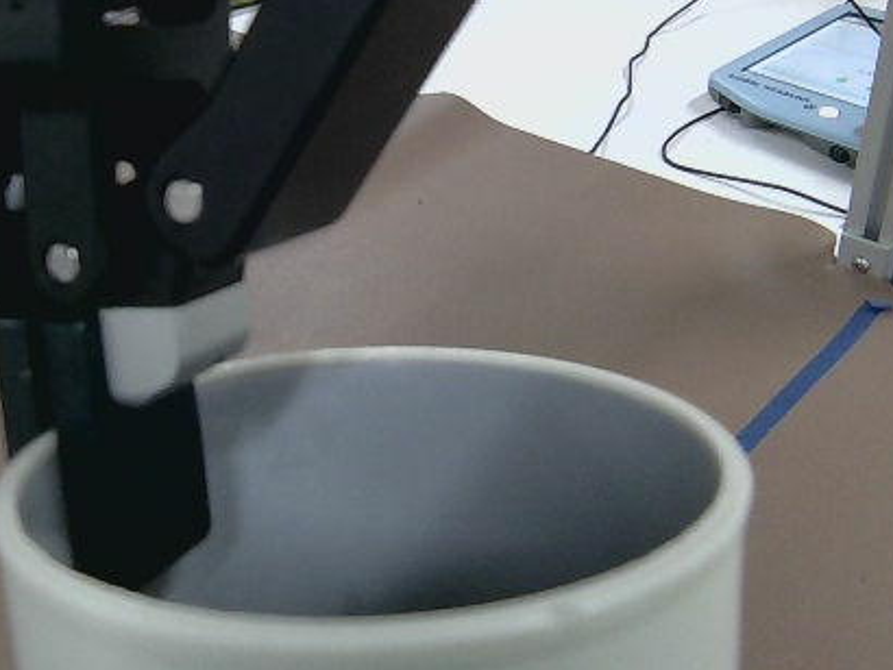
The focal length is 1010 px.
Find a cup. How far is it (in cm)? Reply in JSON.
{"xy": [467, 566], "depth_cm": 17.2}
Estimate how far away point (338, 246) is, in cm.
67.7
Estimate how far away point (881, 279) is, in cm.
55.8
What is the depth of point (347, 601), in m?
0.175
